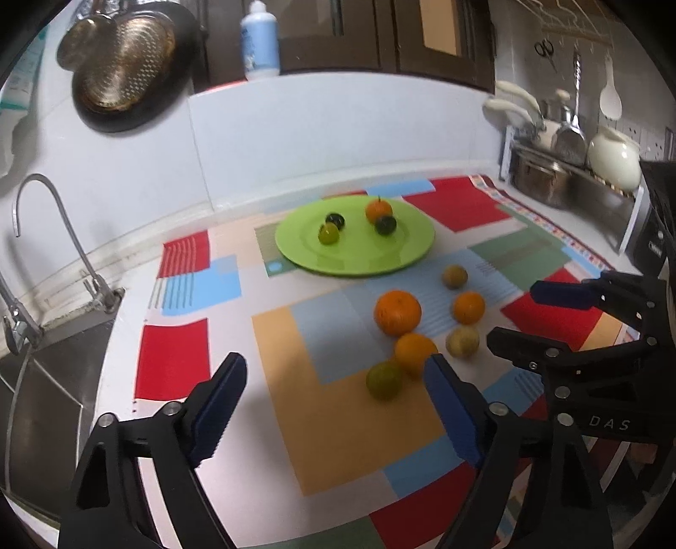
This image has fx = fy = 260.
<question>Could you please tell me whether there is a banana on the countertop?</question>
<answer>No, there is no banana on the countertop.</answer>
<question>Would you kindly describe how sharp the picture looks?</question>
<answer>The picture looks somewhat soft and hazy, though the main objects are still easy to make out.</answer>
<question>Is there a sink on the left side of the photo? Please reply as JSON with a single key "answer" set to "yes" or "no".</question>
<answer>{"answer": "yes"}</answer>
<question>Say the depth of the small orange near column 414, row 353. (Unit: inches)</question>
<answer>7.3</answer>
<question>Need depth of the green citrus near column 383, row 380 from the camera. (Unit: inches)</question>
<answer>6.9</answer>
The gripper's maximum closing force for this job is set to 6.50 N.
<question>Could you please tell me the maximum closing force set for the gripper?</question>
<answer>The maximum closing force is set to 6.50 N.</answer>
